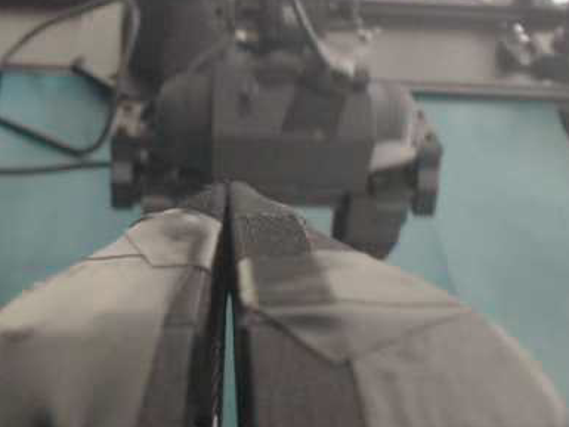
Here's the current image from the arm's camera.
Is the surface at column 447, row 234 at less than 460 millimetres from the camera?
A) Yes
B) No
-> B
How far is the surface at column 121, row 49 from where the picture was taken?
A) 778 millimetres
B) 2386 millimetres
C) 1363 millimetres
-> A
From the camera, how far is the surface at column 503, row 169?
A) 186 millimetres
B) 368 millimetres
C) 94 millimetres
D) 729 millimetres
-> D
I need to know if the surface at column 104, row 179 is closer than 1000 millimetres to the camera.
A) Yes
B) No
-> A
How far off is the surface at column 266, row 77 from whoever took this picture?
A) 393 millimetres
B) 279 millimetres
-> A
